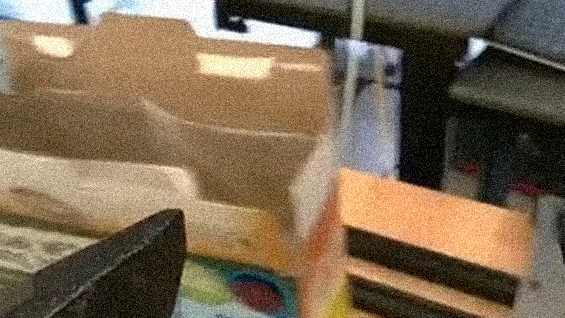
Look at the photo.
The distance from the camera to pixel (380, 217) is 52.3 cm.
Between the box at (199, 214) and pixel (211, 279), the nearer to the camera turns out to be the box at (199, 214).
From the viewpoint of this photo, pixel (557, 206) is 48.8 cm away.
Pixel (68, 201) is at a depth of 16.2 cm.
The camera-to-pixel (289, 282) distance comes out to 15.7 cm.
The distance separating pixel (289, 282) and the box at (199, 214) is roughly 3.3 cm.
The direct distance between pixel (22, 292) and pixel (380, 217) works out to 46.9 cm.
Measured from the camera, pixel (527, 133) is 57.6 cm away.
